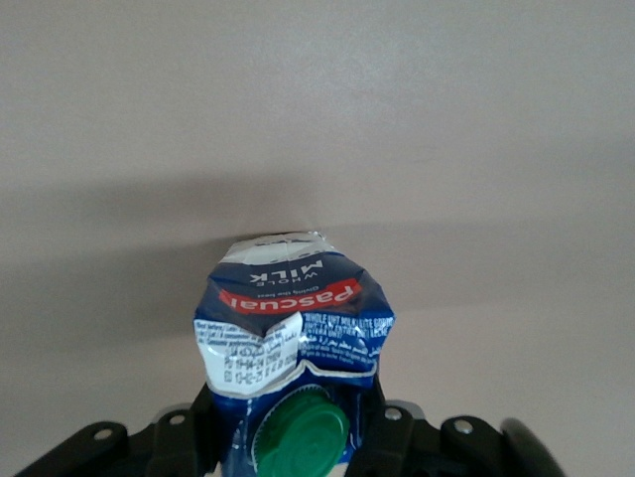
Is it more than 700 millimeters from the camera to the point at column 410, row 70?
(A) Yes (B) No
B
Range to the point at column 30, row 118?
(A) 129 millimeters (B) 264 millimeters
B
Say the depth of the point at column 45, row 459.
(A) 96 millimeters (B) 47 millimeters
A
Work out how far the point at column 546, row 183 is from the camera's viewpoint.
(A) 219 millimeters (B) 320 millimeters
B
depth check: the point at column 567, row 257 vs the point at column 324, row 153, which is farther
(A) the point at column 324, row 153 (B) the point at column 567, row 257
B
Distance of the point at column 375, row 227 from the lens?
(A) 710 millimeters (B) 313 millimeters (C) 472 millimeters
B
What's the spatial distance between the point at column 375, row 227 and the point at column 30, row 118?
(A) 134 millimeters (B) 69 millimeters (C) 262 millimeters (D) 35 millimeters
C
